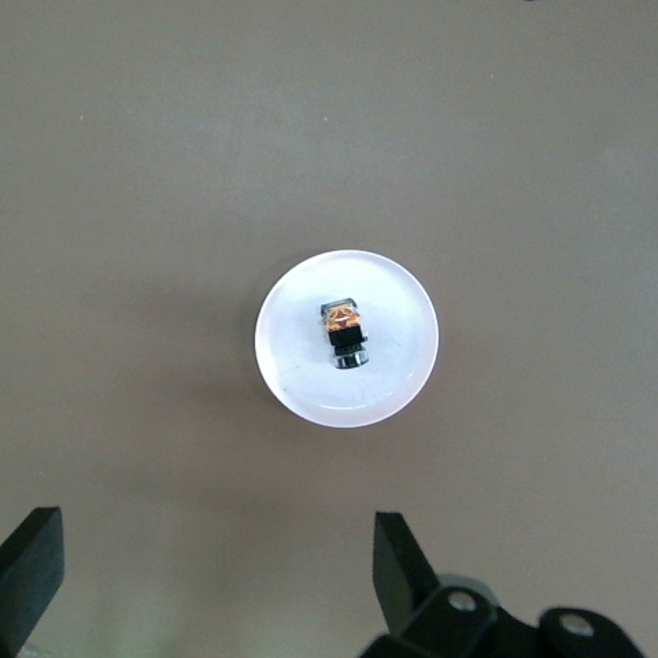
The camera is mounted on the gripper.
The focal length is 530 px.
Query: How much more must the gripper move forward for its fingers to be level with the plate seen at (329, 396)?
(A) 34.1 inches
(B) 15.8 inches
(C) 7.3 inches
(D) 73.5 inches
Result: B
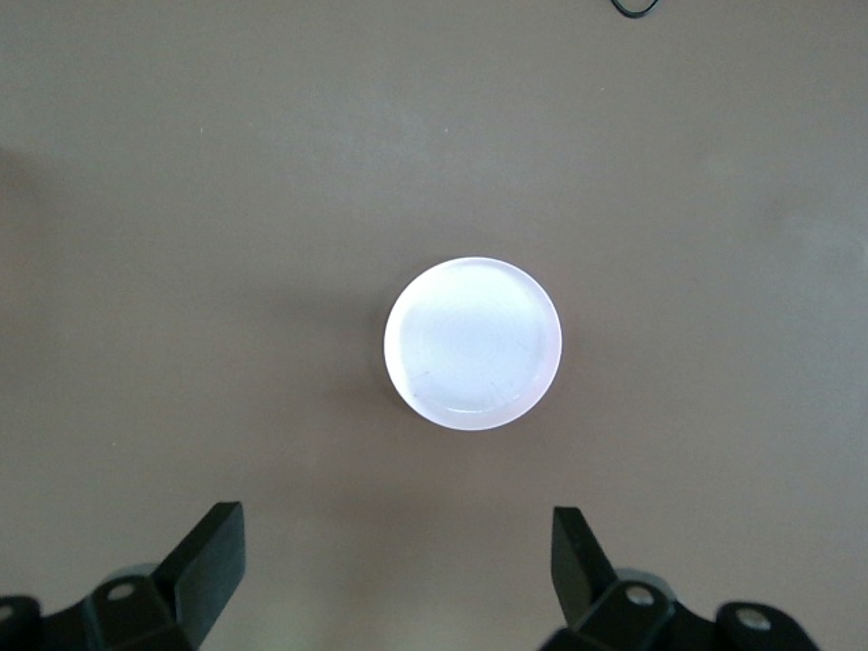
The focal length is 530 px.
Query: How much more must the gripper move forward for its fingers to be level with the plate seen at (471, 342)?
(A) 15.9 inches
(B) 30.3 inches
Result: A
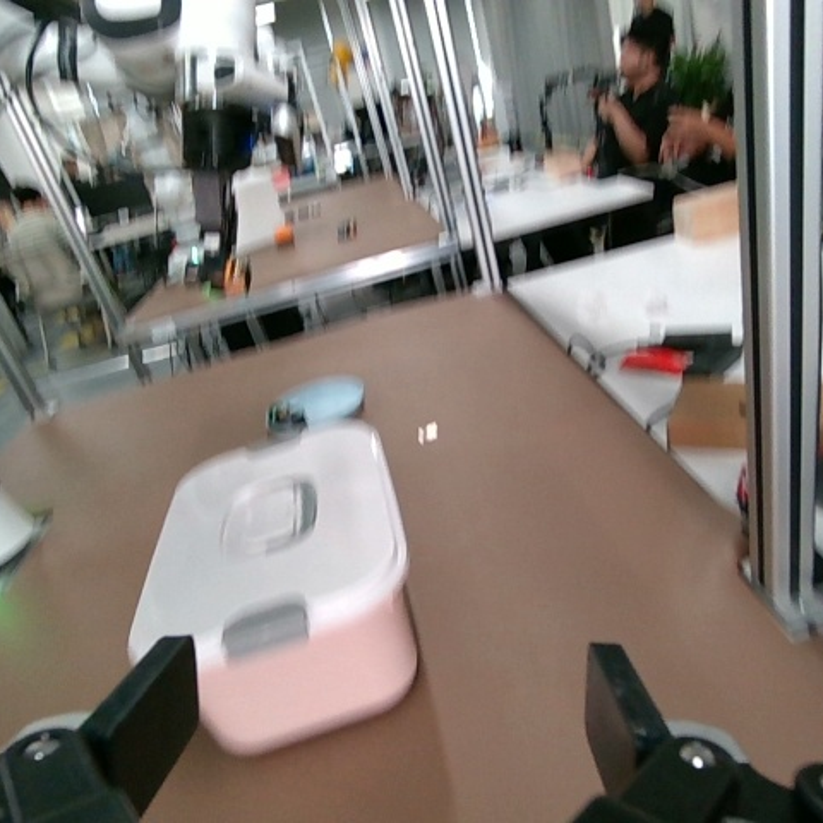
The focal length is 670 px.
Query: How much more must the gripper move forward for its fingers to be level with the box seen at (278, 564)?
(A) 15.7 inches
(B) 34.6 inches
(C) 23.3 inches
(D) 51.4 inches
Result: A
